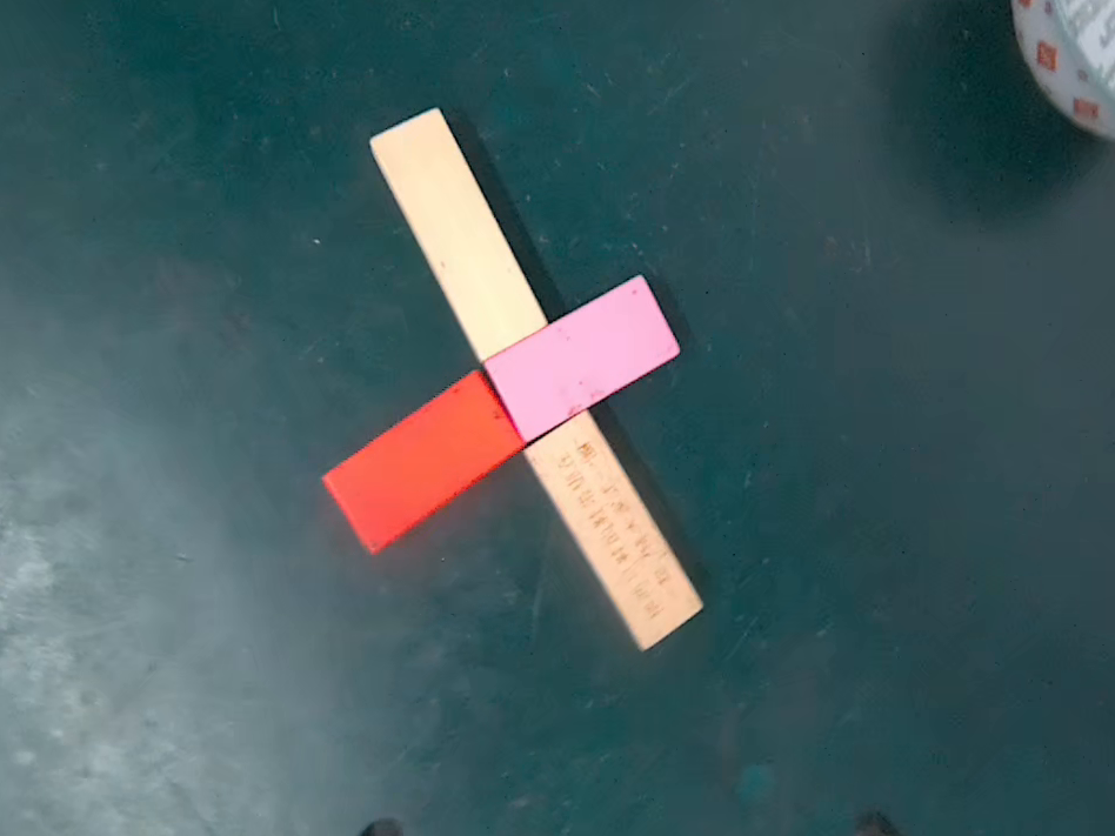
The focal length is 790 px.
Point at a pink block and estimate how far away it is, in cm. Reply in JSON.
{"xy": [571, 363], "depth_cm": 27.0}
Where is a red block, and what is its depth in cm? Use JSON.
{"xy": [453, 442], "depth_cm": 26.1}
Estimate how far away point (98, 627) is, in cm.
25.0
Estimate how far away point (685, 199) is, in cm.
29.7
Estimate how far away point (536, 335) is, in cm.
26.7
